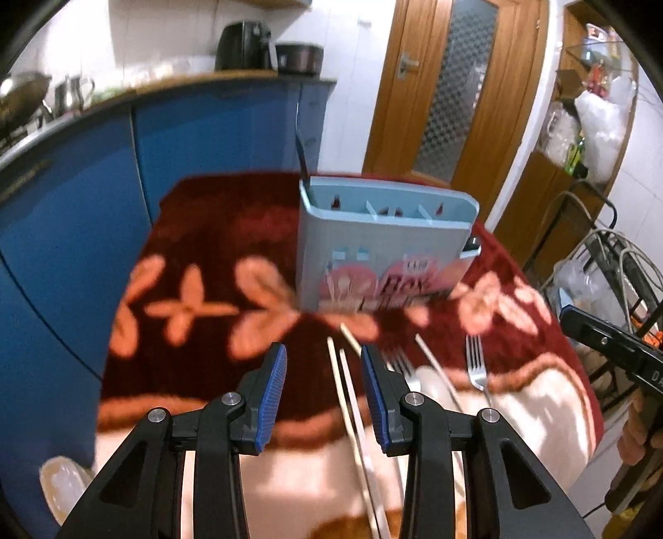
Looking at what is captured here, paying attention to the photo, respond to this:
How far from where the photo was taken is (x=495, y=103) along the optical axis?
2.969 feet

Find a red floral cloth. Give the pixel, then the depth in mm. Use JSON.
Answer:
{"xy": [215, 257], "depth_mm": 274}

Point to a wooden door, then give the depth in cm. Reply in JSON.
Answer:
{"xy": [452, 83], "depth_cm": 94.9}

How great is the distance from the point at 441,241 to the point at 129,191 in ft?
2.043

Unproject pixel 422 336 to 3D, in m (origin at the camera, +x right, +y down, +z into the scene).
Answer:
(0.095, 0.052, 0.236)

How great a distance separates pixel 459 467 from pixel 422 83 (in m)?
1.581

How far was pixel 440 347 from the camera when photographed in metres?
0.228

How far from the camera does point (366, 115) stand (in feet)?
4.133

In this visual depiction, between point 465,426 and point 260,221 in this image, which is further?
point 260,221

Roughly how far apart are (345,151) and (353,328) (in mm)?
1510

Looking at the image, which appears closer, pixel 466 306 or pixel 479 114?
pixel 466 306

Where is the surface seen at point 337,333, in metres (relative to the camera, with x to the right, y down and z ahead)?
(0.011, 0.045, 0.227)

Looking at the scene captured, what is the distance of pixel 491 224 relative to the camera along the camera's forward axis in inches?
53.74

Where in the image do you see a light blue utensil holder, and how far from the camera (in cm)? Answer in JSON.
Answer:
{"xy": [381, 253], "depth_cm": 20.2}

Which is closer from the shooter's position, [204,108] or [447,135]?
[204,108]

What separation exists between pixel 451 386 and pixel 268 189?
38.3 centimetres

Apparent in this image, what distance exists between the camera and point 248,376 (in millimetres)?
92

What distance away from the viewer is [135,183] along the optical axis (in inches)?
17.32

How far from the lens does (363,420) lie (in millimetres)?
175

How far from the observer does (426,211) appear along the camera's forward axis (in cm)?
25.6
